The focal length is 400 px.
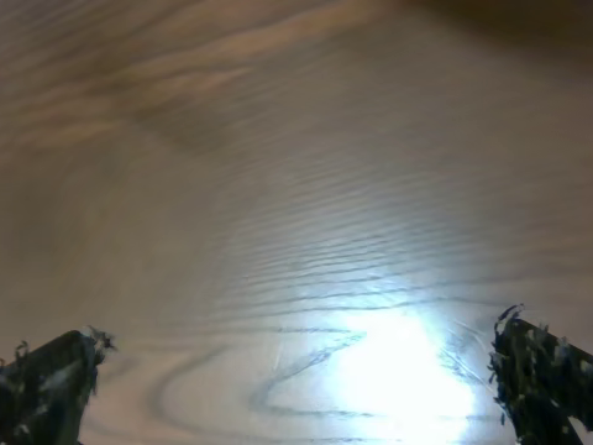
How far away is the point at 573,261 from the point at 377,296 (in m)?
0.11

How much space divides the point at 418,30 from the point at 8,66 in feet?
0.99

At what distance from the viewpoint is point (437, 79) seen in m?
0.22

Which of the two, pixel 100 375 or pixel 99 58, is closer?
pixel 99 58

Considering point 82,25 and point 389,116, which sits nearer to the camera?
point 389,116

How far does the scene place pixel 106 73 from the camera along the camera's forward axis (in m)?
0.28

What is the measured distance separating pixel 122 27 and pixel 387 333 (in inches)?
10.58

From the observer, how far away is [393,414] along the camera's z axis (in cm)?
27.0

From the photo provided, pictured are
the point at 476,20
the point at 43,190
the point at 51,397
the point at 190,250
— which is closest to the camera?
the point at 51,397

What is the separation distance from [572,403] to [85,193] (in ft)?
1.05

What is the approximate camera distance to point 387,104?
230mm

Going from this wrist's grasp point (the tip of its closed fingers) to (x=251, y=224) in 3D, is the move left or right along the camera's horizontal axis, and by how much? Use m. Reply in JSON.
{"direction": "left", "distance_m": 0.027}

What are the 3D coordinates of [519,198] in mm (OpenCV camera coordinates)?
(122, -13, 222)

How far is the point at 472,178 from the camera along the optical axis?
0.23 metres

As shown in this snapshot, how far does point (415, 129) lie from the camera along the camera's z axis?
0.751ft

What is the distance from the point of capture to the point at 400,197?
23.9 cm

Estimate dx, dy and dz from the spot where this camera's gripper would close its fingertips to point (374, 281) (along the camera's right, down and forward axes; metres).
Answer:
(0.052, 0.003, 0.159)

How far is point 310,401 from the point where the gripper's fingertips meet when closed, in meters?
0.21

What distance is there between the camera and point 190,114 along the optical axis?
265mm

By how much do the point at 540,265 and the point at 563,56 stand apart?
10.9cm

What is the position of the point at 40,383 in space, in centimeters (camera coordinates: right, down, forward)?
(-4.9, 3.1, 7.5)

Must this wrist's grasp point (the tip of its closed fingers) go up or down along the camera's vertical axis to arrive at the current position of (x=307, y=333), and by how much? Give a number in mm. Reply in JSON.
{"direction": "down", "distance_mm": 41}

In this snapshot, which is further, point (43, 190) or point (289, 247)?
point (43, 190)

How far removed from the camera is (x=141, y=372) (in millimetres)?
325

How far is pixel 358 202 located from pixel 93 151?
0.20 m

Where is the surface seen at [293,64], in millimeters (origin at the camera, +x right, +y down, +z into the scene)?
(-2, -95, 240)

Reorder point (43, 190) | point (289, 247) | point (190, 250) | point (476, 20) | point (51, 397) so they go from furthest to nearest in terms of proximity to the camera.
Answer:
1. point (43, 190)
2. point (190, 250)
3. point (289, 247)
4. point (476, 20)
5. point (51, 397)
